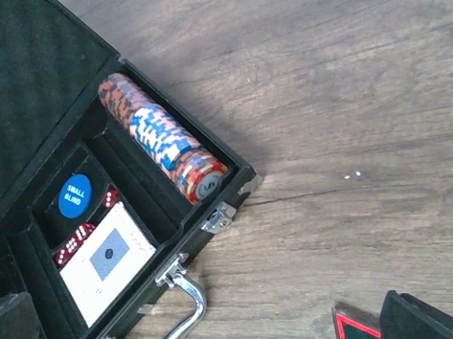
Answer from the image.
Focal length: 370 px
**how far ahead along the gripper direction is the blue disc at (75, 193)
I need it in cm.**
28.3 centimetres

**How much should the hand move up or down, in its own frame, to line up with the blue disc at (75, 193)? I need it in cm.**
down by 10.9 centimetres

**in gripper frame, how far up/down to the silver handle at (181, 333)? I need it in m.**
down by 0.156 metres

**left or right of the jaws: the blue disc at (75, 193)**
left

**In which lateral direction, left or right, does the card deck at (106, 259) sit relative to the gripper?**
left

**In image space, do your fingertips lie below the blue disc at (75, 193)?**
yes

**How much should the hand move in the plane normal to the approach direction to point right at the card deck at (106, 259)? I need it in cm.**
left by 8.6 centimetres and down by 12.6 centimetres

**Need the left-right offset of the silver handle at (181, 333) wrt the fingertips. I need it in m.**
left by 0.019 metres

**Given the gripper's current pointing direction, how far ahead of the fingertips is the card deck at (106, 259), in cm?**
19.2 centimetres

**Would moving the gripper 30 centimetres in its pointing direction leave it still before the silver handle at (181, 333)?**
no

